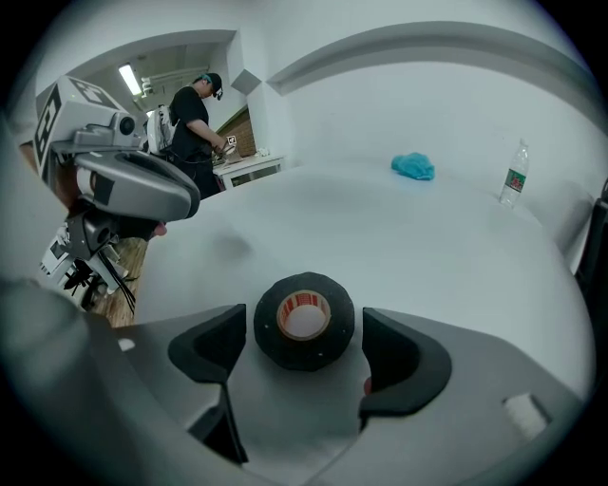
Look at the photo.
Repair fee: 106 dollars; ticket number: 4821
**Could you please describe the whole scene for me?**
A wide-angle view looks past two dark-tipped gripper jaws at a white table, with a roll of black tape between the jaws. A crumpled blue item and a clear bottle sit farther back, and another gripper-like device is on the left. In the background, someone in dark clothes stands by a white table in a white-walled room.

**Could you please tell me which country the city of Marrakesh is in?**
Marrakesh is in Morocco.

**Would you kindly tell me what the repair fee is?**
106 dollars

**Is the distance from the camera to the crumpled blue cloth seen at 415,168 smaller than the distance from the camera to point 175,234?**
Nope

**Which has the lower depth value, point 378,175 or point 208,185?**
Point 378,175

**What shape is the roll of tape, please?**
It is round, like a ring with a hole in the middle.

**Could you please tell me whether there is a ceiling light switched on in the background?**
Yes, there is.

